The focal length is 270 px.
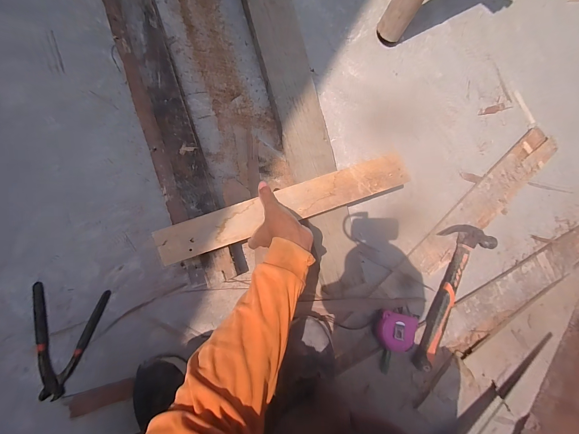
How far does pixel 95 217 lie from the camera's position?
0.53m

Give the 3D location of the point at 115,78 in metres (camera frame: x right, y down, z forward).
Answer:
(-0.344, -0.274, 0.531)

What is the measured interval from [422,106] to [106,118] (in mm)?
668

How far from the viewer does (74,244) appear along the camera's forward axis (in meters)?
0.52

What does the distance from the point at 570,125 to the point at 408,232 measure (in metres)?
0.47

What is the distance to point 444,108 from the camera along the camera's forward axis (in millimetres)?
613

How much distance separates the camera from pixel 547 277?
0.61m

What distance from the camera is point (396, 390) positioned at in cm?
57.8

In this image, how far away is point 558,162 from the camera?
652mm

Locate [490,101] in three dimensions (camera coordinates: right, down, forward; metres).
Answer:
(0.465, -0.267, 0.623)

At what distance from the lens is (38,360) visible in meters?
0.51

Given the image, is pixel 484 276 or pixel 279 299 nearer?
pixel 279 299

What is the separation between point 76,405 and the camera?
1.722 feet

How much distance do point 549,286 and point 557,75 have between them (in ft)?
1.64

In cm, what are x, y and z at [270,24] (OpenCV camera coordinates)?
(-3.6, -36.8, 51.3)

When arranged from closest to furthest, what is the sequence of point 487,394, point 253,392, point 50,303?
point 253,392 → point 50,303 → point 487,394

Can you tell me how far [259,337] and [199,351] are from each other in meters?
0.07

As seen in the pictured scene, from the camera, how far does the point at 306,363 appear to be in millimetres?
498

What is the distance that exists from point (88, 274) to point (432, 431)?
787 millimetres

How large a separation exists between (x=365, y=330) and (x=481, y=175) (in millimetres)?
442

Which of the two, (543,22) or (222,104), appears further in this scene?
(543,22)

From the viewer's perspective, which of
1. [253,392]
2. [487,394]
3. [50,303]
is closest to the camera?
[253,392]
